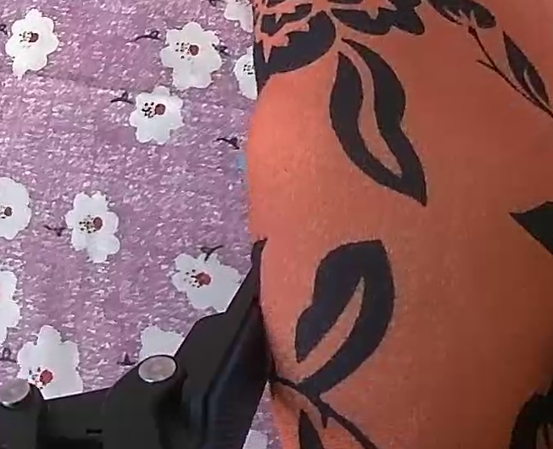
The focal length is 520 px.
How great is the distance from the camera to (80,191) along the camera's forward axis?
153mm

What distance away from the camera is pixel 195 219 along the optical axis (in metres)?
0.155

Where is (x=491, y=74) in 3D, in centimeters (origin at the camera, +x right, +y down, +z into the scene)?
(5.1, -3.6, 11.4)

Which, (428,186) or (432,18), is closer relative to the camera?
(428,186)

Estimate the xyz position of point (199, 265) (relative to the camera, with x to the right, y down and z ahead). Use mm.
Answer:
(-23, 12, 151)

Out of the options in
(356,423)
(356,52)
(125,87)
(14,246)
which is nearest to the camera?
(356,423)

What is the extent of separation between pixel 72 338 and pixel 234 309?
0.065m

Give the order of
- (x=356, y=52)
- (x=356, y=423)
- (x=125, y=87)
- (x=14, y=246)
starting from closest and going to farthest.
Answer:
(x=356, y=423), (x=356, y=52), (x=14, y=246), (x=125, y=87)

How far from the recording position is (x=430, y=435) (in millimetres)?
81

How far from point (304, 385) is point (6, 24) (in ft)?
0.538

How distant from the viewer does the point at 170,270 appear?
0.490 ft

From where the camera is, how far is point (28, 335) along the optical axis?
0.137 meters

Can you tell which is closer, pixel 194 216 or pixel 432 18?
pixel 432 18

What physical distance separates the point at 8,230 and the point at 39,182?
1.8 cm

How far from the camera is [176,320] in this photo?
145 millimetres

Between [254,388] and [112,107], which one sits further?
[112,107]

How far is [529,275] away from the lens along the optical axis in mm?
93

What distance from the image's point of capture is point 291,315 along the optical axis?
0.311 ft

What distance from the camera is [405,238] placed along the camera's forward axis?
0.091 meters

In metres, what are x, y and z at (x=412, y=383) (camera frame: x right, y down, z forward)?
(0.021, 0.027, 0.083)

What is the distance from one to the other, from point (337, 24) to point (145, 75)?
82 mm

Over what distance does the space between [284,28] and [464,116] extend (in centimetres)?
4.8

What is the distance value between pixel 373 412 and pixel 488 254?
0.036m
